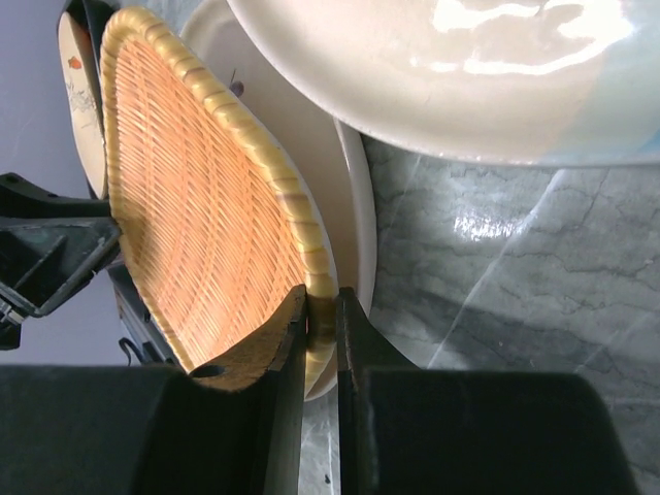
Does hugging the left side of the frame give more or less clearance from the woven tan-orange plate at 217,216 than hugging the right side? Less.
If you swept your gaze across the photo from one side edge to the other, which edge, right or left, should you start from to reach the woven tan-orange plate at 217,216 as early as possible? Left.
